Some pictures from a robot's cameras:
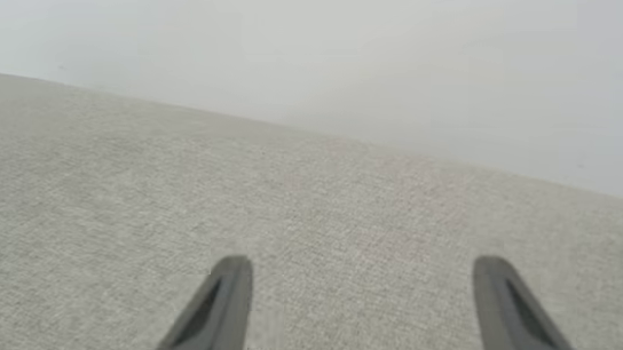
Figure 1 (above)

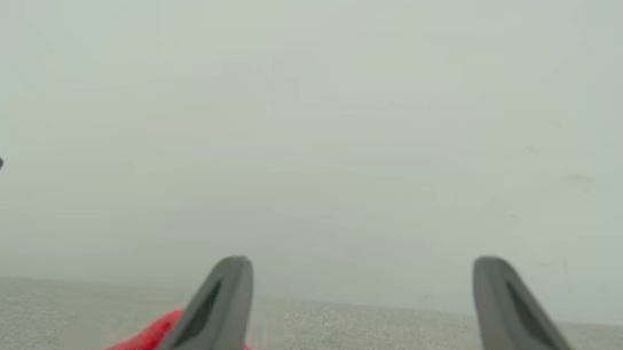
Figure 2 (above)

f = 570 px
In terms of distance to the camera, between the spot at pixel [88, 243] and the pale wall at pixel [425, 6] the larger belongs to the spot at pixel [88, 243].
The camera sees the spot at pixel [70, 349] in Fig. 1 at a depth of 6.9 in.
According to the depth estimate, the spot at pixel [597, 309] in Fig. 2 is 23.0 in from the camera.
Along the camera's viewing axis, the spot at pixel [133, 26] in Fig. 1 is 26.6 in out.
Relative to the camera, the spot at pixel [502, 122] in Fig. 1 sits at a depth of 19.5 in.
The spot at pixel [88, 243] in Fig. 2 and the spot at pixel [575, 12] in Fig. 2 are 23.1 in apart.
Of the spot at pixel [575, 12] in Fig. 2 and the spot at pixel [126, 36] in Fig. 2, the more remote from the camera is the spot at pixel [126, 36] in Fig. 2.
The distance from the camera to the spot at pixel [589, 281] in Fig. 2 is 22.8 in.
